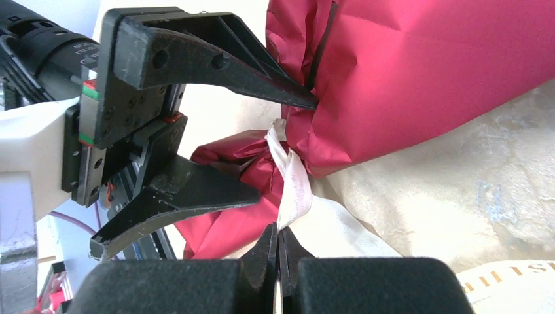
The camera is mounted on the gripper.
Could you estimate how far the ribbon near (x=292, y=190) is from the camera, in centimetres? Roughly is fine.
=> 20
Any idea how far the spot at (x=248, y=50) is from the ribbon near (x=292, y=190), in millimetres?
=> 97
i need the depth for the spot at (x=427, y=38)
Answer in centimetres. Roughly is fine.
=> 12
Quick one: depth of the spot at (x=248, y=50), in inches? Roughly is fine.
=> 7
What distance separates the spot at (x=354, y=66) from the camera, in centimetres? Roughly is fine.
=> 15
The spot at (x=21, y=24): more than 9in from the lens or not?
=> no
